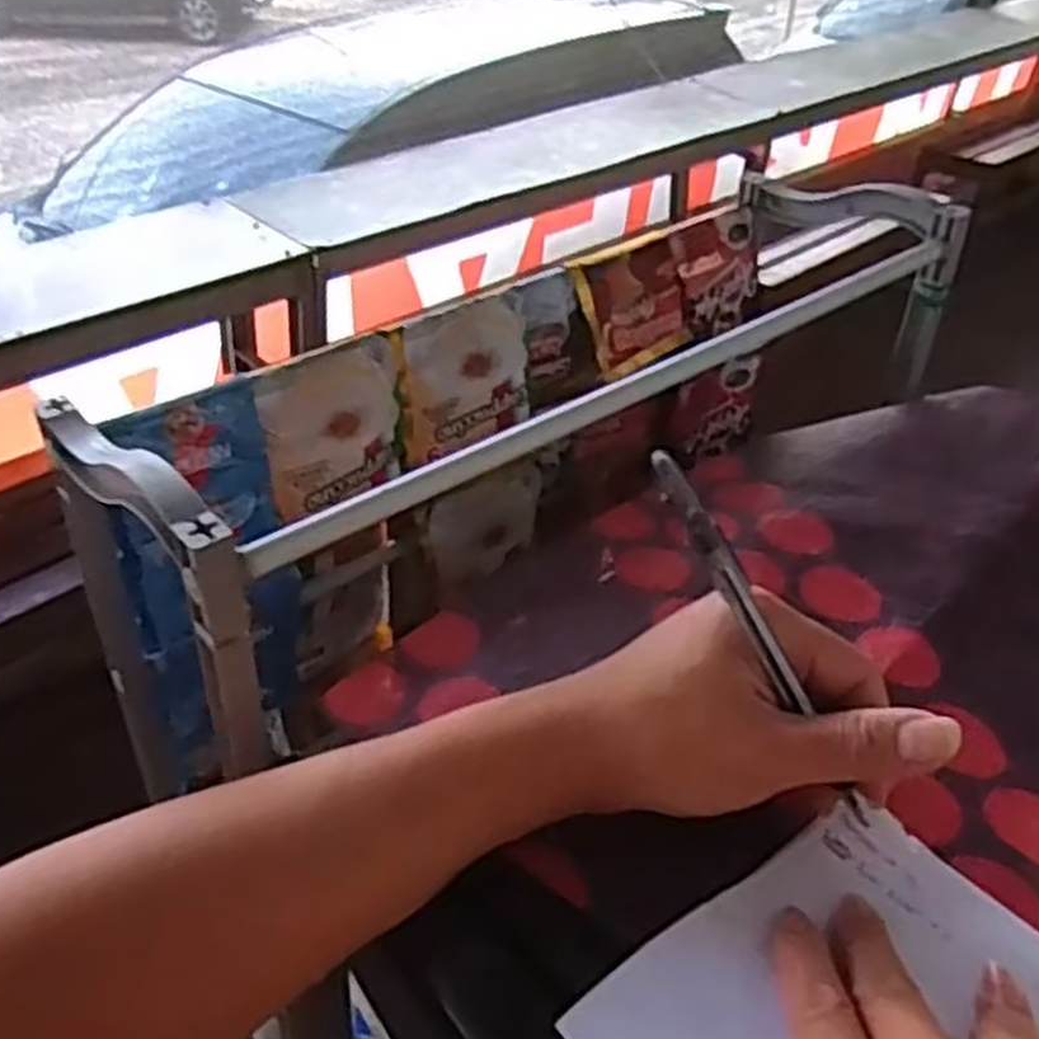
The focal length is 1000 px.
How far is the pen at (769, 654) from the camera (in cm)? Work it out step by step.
Edges: (656, 451), (866, 819)
Actual span across the view ≈ 14.6 cm
Span in the image = √((866 - 656)² + (819 - 451)²) = 424 px
Depth = focal length × actual span / span in the image = 1000 × 14.6 / 424 = 34.4 cm
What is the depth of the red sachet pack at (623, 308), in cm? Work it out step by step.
Edges: (617, 248), (651, 364)
Actual span across the view ≈ 7.6 cm
Span in the image = √((651 - 617)² + (364 - 248)²) = 121 px
Depth = focal length × actual span / span in the image = 1000 × 7.6 / 121 = 62.8 cm
